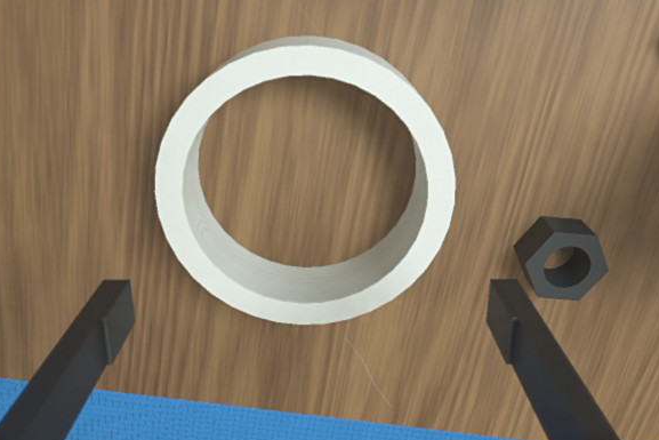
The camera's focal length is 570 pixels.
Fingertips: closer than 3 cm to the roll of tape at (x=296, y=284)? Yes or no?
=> No
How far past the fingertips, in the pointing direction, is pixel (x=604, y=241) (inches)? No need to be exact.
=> 3 in
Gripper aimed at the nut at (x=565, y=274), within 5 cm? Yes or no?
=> No
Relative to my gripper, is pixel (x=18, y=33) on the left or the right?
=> Left
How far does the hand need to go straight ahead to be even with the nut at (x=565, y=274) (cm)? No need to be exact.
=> 6 cm
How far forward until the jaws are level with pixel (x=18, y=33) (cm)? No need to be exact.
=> 7 cm
